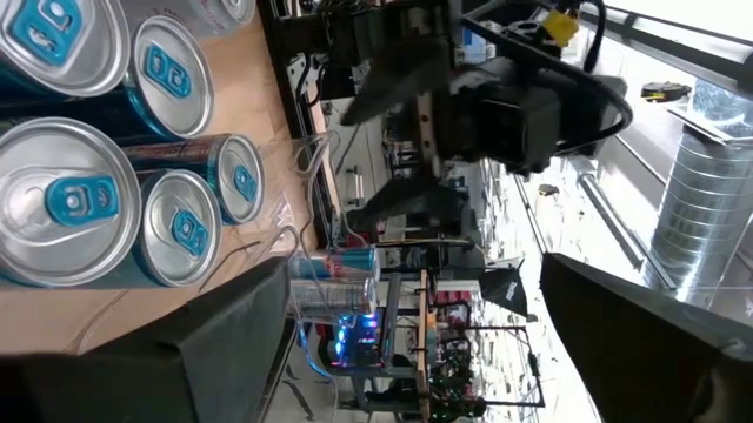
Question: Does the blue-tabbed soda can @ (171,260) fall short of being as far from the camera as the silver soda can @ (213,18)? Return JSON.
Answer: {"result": "yes"}

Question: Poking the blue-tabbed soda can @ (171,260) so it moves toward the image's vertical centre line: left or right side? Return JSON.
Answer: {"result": "left"}

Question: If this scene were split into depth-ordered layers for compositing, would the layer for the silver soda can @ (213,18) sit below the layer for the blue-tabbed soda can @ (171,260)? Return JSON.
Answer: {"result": "yes"}

